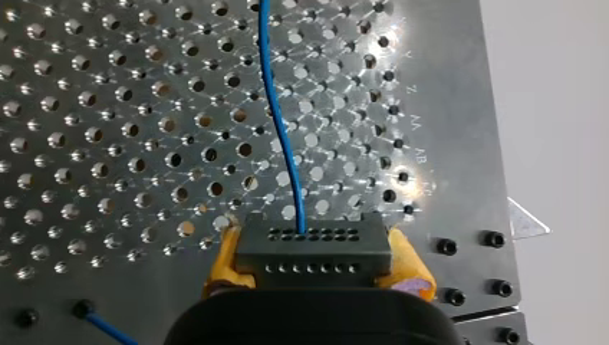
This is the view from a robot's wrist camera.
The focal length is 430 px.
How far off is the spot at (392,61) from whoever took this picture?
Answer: about 25.5 cm
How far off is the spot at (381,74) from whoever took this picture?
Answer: about 25.4 cm
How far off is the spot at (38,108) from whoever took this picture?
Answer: about 23.8 cm
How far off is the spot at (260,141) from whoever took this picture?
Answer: about 24.9 cm
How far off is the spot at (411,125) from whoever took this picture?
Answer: about 25.6 cm
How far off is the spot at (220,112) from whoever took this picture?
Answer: about 24.7 cm
